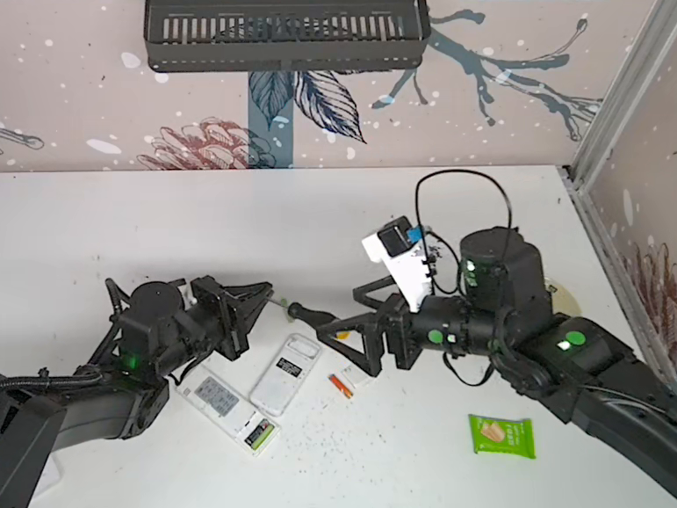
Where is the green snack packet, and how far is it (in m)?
(490, 436), 0.890 m
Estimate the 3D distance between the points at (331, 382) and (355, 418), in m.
0.062
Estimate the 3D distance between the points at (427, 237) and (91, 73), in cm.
68.8
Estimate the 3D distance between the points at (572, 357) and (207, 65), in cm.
61.4
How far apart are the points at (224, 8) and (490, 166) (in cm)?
63.2
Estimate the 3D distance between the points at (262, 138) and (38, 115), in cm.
41.6
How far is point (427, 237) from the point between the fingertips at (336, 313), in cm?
15.1
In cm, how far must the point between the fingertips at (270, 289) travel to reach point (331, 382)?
19.6
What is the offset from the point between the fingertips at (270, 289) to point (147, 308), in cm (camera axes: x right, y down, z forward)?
-14.1, 0.6, -15.9
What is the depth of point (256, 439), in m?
0.889
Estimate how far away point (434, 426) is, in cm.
90.7
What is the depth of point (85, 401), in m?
0.584
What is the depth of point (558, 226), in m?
1.163
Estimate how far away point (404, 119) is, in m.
1.190
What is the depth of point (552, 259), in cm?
110.3
